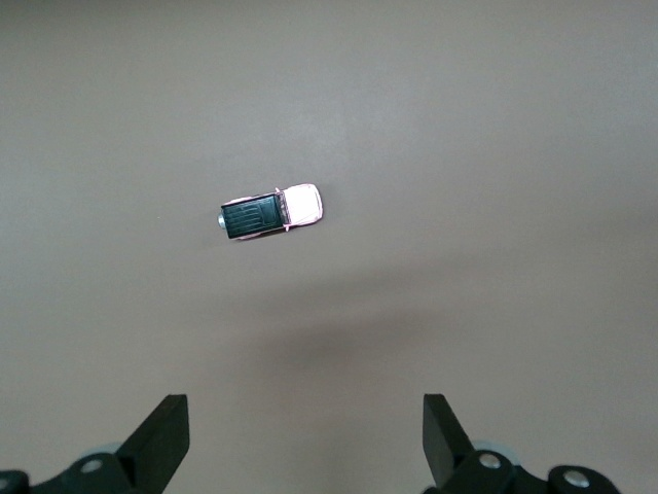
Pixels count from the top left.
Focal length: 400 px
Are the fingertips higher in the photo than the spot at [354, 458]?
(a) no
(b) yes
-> b
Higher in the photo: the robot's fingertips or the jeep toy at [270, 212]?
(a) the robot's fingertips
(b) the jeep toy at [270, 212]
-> b
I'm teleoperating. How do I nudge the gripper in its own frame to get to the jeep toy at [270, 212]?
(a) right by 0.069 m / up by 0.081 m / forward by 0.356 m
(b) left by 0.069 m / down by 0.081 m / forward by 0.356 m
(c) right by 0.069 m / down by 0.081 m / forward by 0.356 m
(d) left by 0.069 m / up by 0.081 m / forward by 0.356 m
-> d
